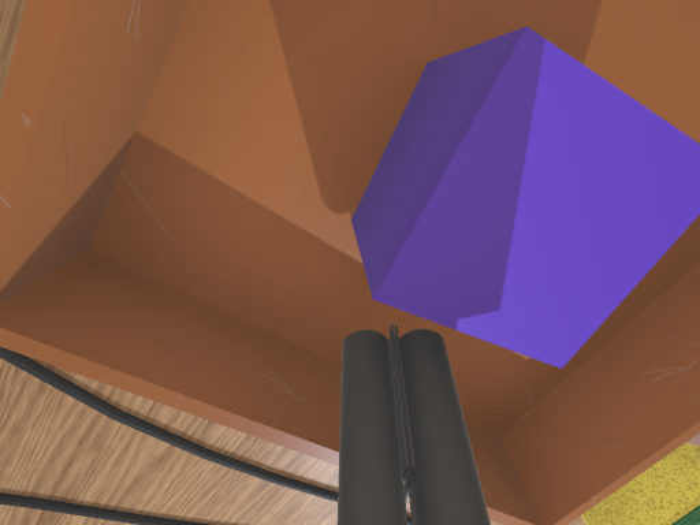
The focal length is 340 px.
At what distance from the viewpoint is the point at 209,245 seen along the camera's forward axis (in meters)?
0.121

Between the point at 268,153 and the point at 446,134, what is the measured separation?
0.062 metres

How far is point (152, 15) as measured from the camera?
3.11 inches

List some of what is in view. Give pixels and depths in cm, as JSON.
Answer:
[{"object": "tray", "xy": [249, 201], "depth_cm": 11.5}, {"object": "cube", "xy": [522, 197], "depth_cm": 6.5}]

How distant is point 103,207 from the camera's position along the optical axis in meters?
0.110

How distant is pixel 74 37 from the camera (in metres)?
0.061

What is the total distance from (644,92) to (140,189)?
168 mm

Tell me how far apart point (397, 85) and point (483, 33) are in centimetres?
2.8

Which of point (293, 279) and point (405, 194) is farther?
point (293, 279)

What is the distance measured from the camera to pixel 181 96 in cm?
10.0

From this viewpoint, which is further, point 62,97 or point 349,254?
point 349,254

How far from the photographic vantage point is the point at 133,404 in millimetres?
153

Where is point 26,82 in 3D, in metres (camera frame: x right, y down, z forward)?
(-0.058, -0.032, 0.060)

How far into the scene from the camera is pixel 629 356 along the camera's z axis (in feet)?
0.480

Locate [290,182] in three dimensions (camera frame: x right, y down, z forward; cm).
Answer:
(-2.0, -2.7, 11.4)

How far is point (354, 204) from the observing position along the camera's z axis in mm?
119

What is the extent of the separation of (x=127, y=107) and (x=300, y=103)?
0.047 metres

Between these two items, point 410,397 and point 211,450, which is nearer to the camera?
point 410,397
